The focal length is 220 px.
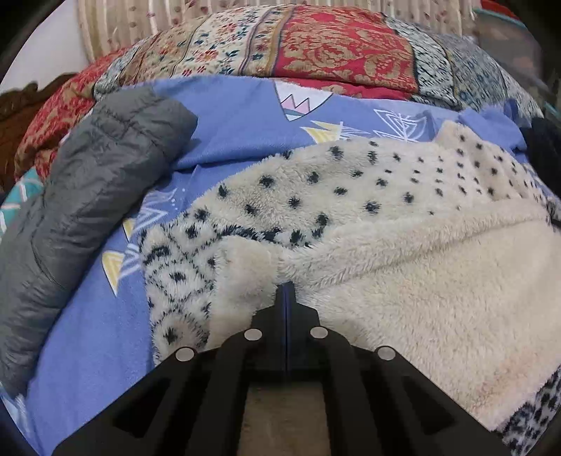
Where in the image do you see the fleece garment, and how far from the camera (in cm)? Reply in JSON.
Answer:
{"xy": [403, 281], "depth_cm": 9.5}

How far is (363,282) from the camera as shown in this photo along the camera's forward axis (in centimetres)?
10.0

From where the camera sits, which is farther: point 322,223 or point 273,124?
point 273,124

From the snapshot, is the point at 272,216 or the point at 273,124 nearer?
the point at 272,216

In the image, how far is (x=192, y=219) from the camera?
12.4cm

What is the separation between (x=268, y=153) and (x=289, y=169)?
0.082 m

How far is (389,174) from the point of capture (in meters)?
0.134

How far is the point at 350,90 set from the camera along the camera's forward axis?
0.246 metres

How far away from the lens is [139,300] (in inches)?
4.52

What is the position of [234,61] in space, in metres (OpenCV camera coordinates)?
(-0.073, -0.274, 0.245)

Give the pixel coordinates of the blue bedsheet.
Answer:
[88,333]

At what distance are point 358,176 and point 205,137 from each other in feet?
0.589

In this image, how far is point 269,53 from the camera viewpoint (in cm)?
24.1

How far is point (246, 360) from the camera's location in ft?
0.218

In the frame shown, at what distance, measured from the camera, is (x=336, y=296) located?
0.330 ft

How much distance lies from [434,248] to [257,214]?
0.102m

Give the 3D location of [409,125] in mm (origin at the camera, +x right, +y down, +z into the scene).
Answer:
(159, -141, 208)

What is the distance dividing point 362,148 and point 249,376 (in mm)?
154
